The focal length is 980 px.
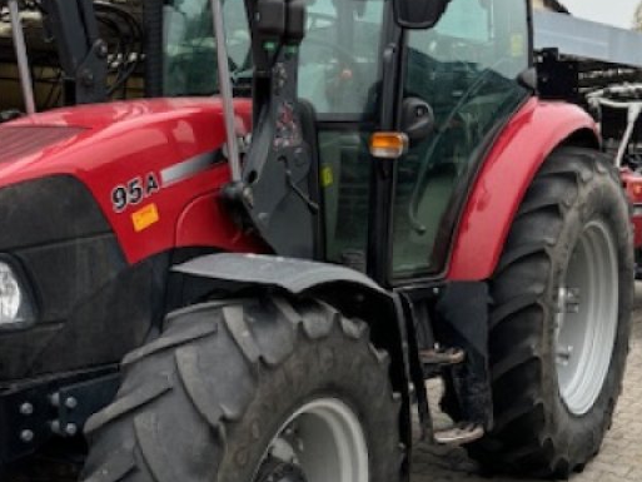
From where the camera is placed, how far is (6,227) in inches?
101

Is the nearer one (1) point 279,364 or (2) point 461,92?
(1) point 279,364

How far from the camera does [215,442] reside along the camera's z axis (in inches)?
90.7

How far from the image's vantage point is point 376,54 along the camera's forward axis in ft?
11.2

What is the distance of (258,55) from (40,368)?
113 centimetres

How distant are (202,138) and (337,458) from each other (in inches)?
41.9

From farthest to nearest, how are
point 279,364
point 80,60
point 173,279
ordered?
1. point 80,60
2. point 173,279
3. point 279,364

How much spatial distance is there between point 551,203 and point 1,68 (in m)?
19.8

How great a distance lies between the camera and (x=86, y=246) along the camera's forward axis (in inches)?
107

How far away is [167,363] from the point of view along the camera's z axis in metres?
2.37

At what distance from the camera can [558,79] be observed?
6399mm

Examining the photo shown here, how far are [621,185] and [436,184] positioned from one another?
1.27 meters

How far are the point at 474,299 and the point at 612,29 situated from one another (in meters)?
16.9

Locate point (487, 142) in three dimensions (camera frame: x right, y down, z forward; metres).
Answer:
(0.67, -0.40, 3.98)

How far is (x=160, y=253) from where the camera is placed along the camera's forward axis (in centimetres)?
290

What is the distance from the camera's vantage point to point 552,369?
3.94 metres

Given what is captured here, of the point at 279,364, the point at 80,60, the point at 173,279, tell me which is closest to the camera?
the point at 279,364

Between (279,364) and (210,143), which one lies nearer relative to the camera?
(279,364)

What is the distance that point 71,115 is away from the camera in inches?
123

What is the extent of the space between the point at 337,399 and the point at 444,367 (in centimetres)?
106

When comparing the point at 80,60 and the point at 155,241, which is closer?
the point at 155,241

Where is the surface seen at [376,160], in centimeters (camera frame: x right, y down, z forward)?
(19, -28, 343)

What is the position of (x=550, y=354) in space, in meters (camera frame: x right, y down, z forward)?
(0.91, 0.45, 3.90)
